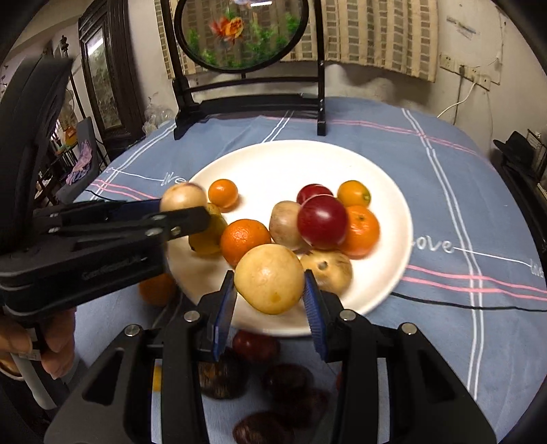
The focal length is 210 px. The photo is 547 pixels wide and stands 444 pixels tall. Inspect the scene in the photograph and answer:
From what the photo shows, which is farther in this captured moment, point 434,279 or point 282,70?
point 282,70

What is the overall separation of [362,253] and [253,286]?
0.384ft

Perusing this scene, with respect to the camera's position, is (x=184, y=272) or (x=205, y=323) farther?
(x=184, y=272)

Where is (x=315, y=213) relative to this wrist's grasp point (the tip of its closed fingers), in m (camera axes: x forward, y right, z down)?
(0.021, 0.032, -0.043)

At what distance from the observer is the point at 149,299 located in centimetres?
15.8

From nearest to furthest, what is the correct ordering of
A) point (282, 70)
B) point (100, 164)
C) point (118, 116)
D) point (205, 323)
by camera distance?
point (205, 323)
point (282, 70)
point (118, 116)
point (100, 164)

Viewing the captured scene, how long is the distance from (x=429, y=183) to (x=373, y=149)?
114 millimetres

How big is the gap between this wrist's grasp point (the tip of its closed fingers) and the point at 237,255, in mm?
48

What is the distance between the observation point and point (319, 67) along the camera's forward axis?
0.32 metres

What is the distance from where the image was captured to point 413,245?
0.610 ft

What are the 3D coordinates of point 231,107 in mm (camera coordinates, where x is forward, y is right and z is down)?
(440, -94, -276)

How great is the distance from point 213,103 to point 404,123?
0.46 meters

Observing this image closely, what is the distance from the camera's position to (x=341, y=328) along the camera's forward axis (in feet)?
0.23

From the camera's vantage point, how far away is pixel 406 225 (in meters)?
0.17

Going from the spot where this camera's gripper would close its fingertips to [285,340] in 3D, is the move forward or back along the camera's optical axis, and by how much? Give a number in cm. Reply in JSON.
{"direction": "forward", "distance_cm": 1.9}

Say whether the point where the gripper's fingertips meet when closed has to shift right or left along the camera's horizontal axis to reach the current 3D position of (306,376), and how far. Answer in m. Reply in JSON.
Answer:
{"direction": "right", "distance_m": 0.024}

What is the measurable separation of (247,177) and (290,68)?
0.90 m

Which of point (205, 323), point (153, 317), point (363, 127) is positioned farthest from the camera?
point (363, 127)

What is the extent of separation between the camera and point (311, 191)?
20.0 cm

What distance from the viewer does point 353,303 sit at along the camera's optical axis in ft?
0.47

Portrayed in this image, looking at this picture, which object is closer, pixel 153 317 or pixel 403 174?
pixel 153 317

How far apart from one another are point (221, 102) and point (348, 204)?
415 millimetres

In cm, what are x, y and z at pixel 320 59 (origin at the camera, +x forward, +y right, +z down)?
(31.4, 9.9, -32.1)

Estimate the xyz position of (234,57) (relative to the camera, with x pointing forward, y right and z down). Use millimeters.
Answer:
(348, -80, -359)

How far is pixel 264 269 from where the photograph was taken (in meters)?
0.10

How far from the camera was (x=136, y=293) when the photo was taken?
0.18m

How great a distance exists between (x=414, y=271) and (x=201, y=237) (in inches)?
8.11
